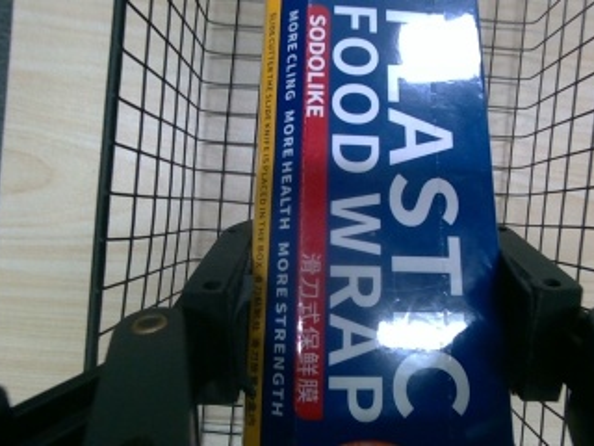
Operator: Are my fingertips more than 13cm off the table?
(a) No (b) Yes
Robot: a
